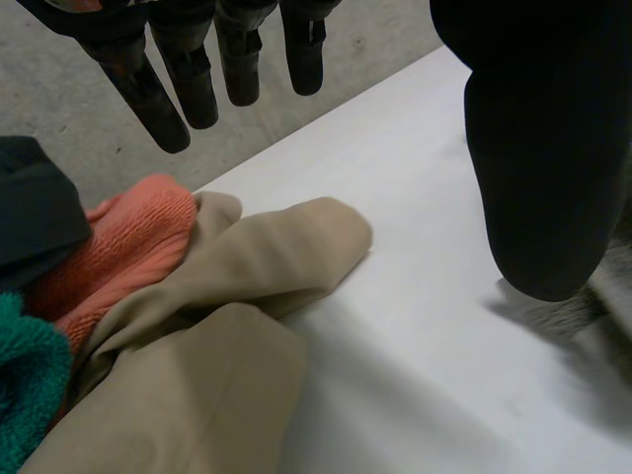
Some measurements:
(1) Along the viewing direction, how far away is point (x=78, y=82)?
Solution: Roughly 0.477 m from the viewpoint.
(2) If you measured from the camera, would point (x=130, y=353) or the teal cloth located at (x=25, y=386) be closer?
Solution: The teal cloth located at (x=25, y=386) is in front.
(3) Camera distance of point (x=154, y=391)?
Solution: About 0.158 m.
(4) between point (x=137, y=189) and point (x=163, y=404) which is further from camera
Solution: Looks like point (x=137, y=189).
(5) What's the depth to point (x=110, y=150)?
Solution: 0.518 m or so.
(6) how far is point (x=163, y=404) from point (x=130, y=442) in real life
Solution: roughly 0.017 m
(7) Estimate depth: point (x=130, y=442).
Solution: About 0.145 m.
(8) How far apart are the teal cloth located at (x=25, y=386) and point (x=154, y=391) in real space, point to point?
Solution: ~0.056 m
